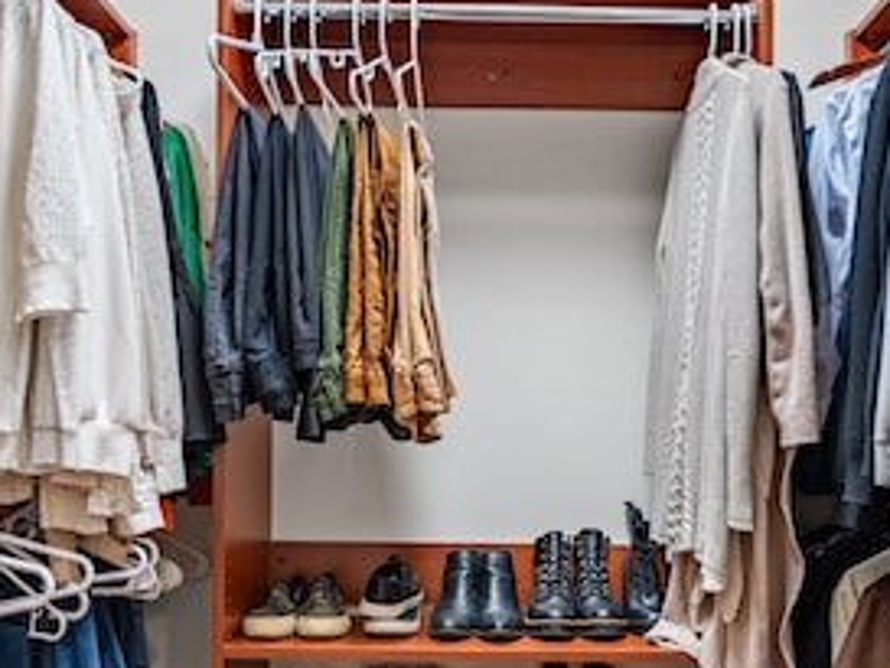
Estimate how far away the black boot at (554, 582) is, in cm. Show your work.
Edges: (551, 530), (551, 636)
True span ≈ 18.3 cm
Span in pixels = 636 - 530 = 106 px
Focal length ≈ 960 px
Depth = focal length · true span / span in pixels = 960 · 18.3 / 106 = 165.7 cm
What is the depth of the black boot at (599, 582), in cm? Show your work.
Edges: (584, 528), (602, 637)
True span ≈ 19.1 cm
Span in pixels = √((602 - 584)² + (637 - 528)²) = 110 px
Depth = focal length · true span / span in pixels = 960 · 19.1 / 110 = 166.7 cm
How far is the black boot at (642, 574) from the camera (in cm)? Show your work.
Edges: (641, 508), (641, 631)
True span ≈ 21.9 cm
Span in pixels = 631 - 508 = 123 px
Depth = focal length · true span / span in pixels = 960 · 21.9 / 123 = 170.9 cm
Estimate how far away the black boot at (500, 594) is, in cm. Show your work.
Edges: (501, 548), (500, 640)
True span ≈ 15.7 cm
Span in pixels = √((501 - 500)² + (640 - 548)²) = 92 px
Depth = focal length · true span / span in pixels = 960 · 15.7 / 92 = 163.8 cm
